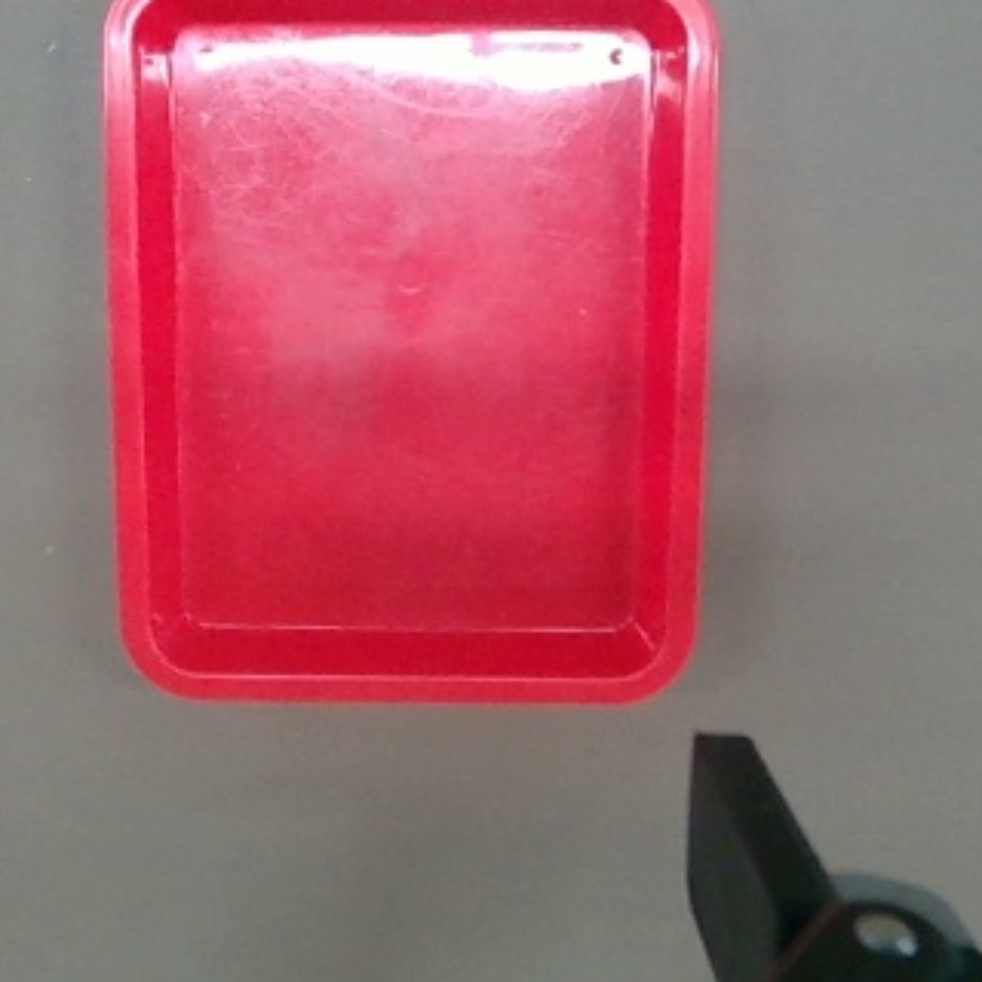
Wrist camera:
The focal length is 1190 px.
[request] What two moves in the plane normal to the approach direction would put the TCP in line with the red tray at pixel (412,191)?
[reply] 0.006 meters right and 0.077 meters up should do it.
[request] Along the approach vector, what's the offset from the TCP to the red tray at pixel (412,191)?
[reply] Still 0.392 meters.
